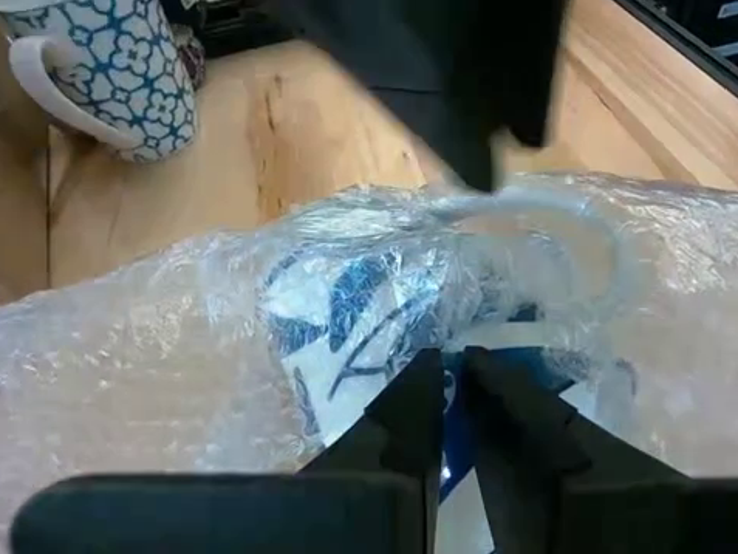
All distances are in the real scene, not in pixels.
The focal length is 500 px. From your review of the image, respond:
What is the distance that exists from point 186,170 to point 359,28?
0.270 meters

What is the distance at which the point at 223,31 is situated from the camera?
420 mm

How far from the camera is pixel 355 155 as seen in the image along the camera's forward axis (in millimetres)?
315

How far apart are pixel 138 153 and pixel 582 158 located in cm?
28.1

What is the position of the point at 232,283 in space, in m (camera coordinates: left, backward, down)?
(0.057, -0.218, 0.003)

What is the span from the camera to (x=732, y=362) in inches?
7.43

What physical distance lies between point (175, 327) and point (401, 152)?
16.8cm

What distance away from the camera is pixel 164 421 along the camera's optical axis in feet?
0.663

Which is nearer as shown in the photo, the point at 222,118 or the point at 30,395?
the point at 30,395

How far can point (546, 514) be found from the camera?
5.9cm

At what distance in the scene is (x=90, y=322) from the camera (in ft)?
0.735

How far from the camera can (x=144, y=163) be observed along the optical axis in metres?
0.354

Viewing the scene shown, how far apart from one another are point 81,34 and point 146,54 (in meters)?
0.035

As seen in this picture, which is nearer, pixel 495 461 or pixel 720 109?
pixel 495 461

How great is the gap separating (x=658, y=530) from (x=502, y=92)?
0.340 ft

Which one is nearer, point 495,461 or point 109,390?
point 495,461

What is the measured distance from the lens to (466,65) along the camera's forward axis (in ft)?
0.320

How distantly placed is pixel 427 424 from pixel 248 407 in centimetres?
14.2

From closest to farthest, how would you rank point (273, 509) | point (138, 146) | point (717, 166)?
point (273, 509) → point (717, 166) → point (138, 146)

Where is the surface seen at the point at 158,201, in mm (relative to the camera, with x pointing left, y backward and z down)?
(131, -324, -47)

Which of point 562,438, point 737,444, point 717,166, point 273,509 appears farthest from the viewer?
point 717,166

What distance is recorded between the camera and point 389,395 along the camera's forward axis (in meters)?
0.080

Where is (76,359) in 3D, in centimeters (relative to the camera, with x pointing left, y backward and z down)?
(12.1, -21.7, 3.5)
